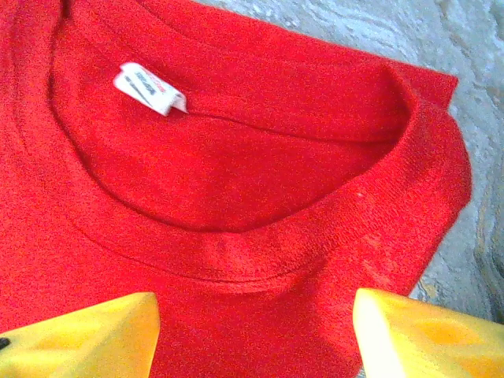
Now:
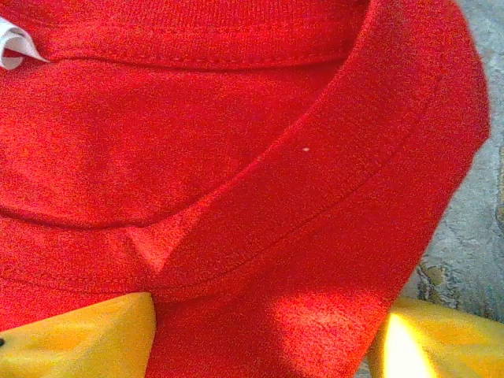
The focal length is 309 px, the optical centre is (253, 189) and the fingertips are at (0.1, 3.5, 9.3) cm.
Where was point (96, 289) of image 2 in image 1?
[191, 274]
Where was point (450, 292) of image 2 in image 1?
[439, 303]
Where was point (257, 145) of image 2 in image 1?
[328, 187]
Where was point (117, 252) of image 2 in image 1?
[212, 249]
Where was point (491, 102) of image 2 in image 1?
[474, 178]
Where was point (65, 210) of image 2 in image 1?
[185, 215]
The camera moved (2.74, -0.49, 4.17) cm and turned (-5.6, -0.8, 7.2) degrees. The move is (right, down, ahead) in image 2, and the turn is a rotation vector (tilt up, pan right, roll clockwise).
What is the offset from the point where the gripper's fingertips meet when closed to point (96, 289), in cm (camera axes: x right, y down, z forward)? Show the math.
Match in image 1: (191, 274)
Lens distortion: small
Without the rotation = (191, 274) rotated by (5.6, 0.8, -7.2) degrees = (206, 249)
Disparity in x = 206 - 96 = 110 px
Pixels from centre = 206 - 253 = -47 px
Depth = (focal length * move right - pixels from centre * move ahead) / disparity = (309 * 2.74 - (-47) * 4.17) / 110 = (846.66 - (-195.99)) / 110 = 1042.65 / 110 = 9.5 cm
Right of the camera = (x - centre x) * depth / focal length = (96 - 253) * 9.5 / 309 = -4.8 cm
Down from the camera = (y - centre y) * depth / focal length = (289 - 189) * 9.5 / 309 = 3.1 cm
From the fingertips = (right, down, depth) - fingertips = (-4.8, 3.1, 9.5) - (0.1, 3.5, 9.3) = (-4.9, -0.4, 0.2) cm
Between the fingers? maybe
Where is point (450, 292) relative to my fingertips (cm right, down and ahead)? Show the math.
Match in image 1: (439, 303)
Lens distortion: small
Without the rotation = (439, 303) rotated by (5.6, 0.8, -7.2) degrees = (451, 247)
Disparity in y = 247 - 292 = -45 px
Pixels from centre = 247 - 189 = 58 px
Depth = (focal length * move down - pixels from centre * move ahead) / disparity = (309 * (-0.49) - 58 * 4.17) / (-45) = (-151.41 - 241.86) / (-45) = -393.27 / (-45) = 8.7 cm
Right of the camera = (x - centre x) * depth / focal length = (450 - 253) * 8.7 / 309 = 5.5 cm
Down from the camera = (y - centre y) * depth / focal length = (292 - 189) * 8.7 / 309 = 2.9 cm
From the fingertips = (right, down, depth) - fingertips = (5.5, 2.9, 8.7) - (0.1, 3.5, 9.3) = (5.4, -0.6, -0.6) cm
Between the fingers? no
